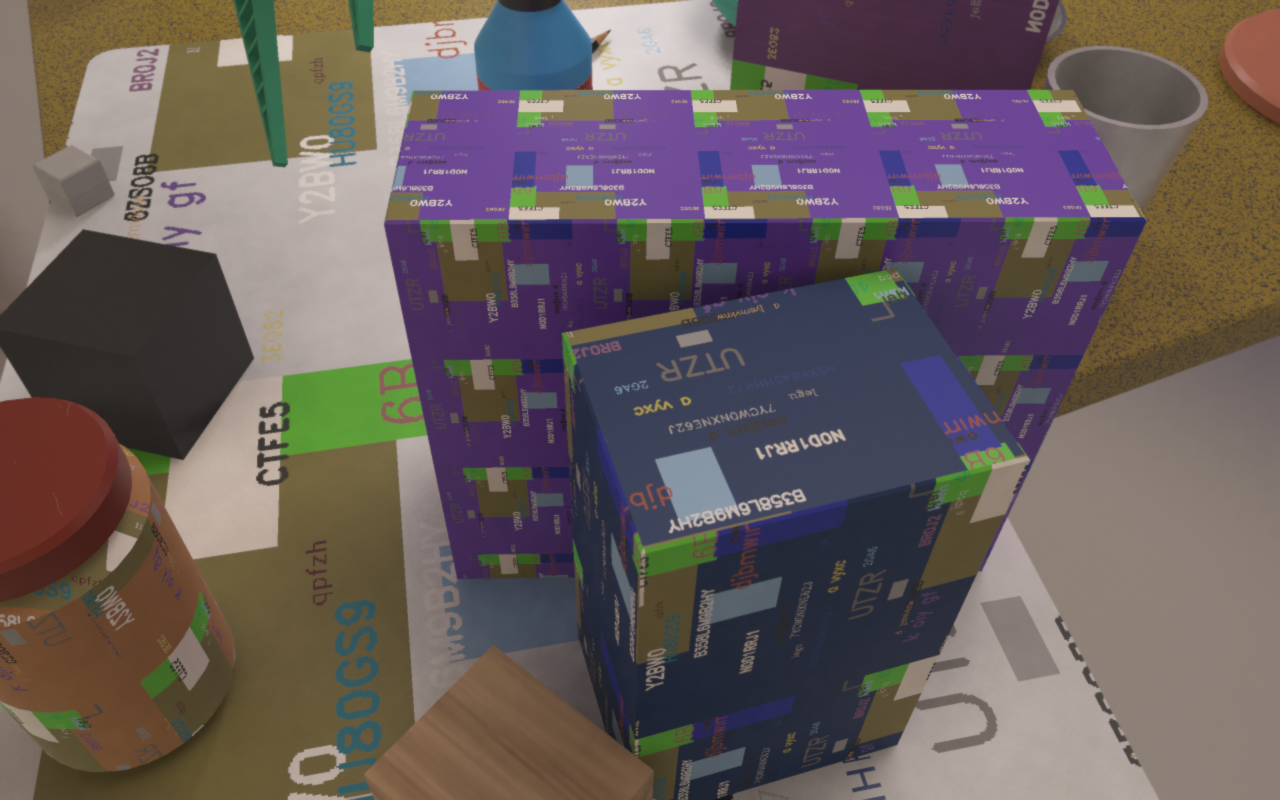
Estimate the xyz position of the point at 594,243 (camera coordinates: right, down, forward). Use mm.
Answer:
(-12, -41, 275)

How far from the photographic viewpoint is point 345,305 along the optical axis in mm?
493

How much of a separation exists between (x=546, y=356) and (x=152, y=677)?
15.3 cm

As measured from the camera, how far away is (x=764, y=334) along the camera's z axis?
264mm

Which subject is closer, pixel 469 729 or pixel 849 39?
pixel 469 729

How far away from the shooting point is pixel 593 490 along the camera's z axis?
267 mm

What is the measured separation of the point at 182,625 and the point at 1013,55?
0.434 meters

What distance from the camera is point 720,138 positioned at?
29.6 cm

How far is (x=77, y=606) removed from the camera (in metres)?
0.278

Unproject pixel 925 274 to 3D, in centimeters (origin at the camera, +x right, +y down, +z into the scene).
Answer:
(7.8, -3.4, 28.6)

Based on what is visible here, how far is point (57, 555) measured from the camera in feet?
0.876

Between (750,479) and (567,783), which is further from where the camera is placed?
(567,783)

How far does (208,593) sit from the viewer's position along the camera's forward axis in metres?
0.345

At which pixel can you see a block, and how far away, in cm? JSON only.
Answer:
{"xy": [74, 180], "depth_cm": 52.2}

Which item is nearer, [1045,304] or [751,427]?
[751,427]

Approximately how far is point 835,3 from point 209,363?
13.26 inches

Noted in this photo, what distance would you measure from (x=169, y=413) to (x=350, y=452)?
0.071 m

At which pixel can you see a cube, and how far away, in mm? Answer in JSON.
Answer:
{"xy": [131, 338], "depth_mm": 391}

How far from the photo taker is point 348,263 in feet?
1.683
